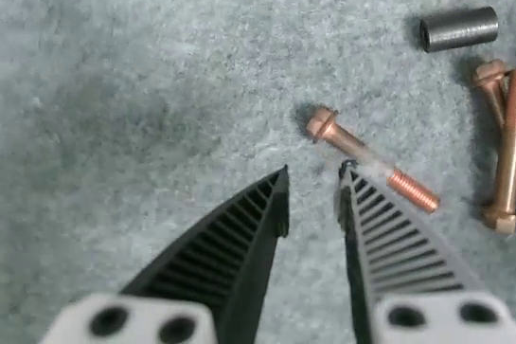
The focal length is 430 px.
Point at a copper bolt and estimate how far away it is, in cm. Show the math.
Pixel: (323, 128)
Edge pixels: (313, 116), (426, 211)
Size in pixels = sqrt((426 - 313)**2 + (211 - 116)**2) = 148 px
Actual size ~ 7.1 cm
Depth = focal length * actual size / size in pixels = 430 * 7.1 / 148 = 20.6 cm
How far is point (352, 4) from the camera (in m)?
0.23
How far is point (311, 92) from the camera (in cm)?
22.3
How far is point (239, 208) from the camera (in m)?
0.11
